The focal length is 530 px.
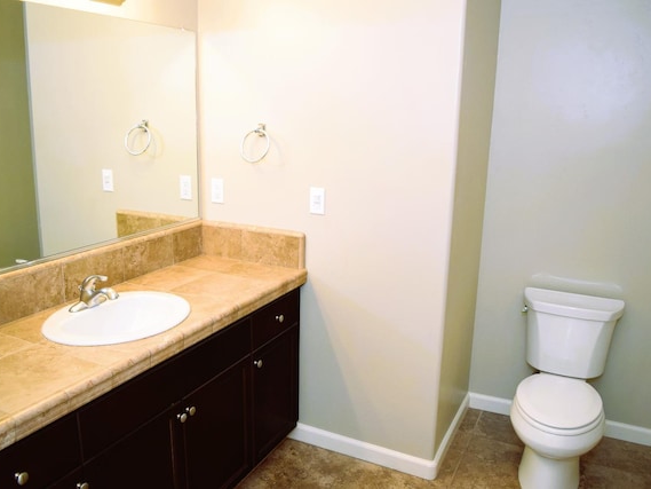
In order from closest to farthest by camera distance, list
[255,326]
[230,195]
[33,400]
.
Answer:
[33,400] < [255,326] < [230,195]

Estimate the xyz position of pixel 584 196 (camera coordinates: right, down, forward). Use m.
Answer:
(1.26, -0.23, 2.56)

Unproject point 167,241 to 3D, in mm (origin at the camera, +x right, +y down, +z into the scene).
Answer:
(-718, -15, 2411)

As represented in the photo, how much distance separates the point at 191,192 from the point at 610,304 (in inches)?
82.2

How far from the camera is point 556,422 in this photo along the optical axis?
6.93ft

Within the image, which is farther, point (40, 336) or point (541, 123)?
point (541, 123)

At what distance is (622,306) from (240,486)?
1.95m

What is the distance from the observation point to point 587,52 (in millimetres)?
2453

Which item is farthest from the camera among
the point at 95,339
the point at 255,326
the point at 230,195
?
the point at 230,195

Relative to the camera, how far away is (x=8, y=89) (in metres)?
1.77

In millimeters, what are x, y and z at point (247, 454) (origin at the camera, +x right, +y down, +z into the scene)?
(-324, 872, 2204)

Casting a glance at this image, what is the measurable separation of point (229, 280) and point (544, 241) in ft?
5.21

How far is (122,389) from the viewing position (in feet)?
5.01

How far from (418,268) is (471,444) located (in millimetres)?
1062

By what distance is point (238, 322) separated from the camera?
2017mm

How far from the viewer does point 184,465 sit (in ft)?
6.02

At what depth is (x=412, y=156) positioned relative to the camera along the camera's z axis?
2141 millimetres

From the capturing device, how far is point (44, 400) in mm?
1284

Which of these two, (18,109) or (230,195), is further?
(230,195)

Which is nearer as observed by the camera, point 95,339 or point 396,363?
point 95,339

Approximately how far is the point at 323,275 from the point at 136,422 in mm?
1067

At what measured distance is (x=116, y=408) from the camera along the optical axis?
1512 millimetres

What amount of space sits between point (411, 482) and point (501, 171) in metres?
1.57
